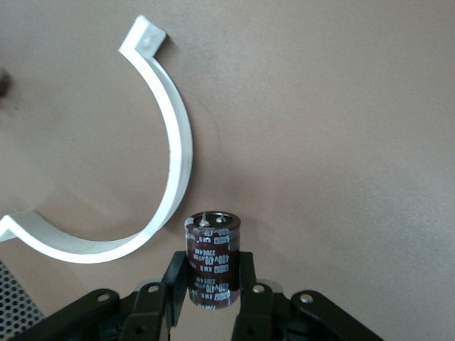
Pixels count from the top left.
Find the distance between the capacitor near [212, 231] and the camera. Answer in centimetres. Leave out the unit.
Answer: 13.9
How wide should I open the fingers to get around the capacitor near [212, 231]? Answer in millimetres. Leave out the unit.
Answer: 27
